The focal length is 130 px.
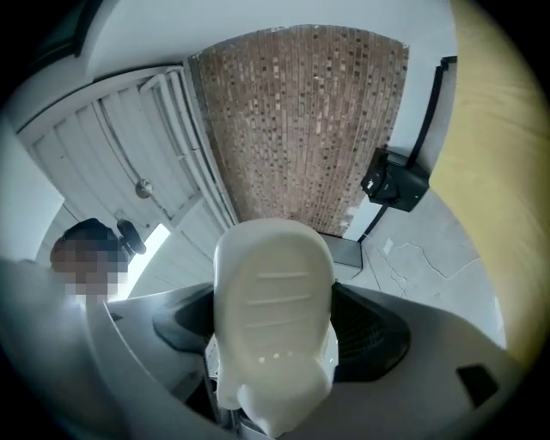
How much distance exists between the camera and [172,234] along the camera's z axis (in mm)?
1739

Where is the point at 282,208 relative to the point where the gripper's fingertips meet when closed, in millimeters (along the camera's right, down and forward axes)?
(116, -265, 2163)

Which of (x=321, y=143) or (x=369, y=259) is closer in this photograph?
(x=321, y=143)

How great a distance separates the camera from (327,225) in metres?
2.22

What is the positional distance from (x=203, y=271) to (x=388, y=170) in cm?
387.0

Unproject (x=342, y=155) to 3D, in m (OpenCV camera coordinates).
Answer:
(0.747, -0.728, 1.289)

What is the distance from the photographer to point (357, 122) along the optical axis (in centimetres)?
97.5

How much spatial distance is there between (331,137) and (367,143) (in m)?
0.39

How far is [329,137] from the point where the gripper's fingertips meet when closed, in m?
1.54

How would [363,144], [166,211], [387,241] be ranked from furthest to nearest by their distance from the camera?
[166,211], [387,241], [363,144]

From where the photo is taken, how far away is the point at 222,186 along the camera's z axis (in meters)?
2.17

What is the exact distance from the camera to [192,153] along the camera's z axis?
56.81 inches

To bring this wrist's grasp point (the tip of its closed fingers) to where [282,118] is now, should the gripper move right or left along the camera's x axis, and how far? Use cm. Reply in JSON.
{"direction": "right", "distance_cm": 7.3}

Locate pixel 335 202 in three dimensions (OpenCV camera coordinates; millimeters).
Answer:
(869, -265, 1798)

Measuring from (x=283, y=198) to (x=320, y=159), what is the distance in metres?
0.87

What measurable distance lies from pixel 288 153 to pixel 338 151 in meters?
0.58

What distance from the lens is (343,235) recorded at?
226.4 cm

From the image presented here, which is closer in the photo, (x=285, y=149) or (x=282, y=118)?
(x=282, y=118)

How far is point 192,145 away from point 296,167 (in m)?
1.40

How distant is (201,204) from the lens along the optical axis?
211.5 cm

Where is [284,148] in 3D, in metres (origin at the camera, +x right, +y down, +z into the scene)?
(0.095, -0.870, 1.447)

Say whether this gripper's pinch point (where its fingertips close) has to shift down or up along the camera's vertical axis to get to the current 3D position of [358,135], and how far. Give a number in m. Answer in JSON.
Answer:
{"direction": "up", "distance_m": 0.923}

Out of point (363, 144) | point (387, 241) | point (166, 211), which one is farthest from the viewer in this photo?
point (166, 211)

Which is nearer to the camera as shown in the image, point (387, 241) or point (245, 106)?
point (245, 106)

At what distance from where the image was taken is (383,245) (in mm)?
1427

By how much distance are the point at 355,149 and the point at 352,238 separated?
63.49 inches

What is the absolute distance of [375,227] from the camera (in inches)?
68.22
